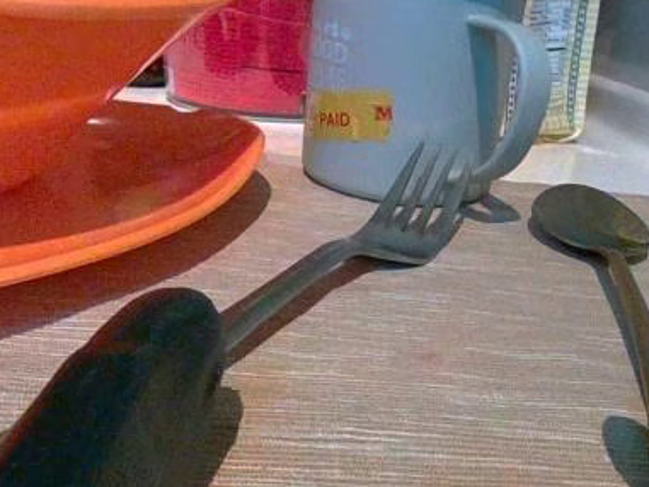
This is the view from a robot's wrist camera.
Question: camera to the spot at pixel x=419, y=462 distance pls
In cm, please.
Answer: Roughly 11.0 cm from the viewpoint.

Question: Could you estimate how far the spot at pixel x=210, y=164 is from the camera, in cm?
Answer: Estimated at 21.3 cm.

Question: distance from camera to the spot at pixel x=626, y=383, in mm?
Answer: About 136 mm.

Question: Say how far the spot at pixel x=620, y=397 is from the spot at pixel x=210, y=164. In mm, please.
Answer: The distance is about 135 mm.

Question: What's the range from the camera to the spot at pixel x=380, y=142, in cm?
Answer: It's roughly 23.7 cm from the lens.

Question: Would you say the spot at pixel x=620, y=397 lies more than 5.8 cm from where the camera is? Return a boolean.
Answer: True

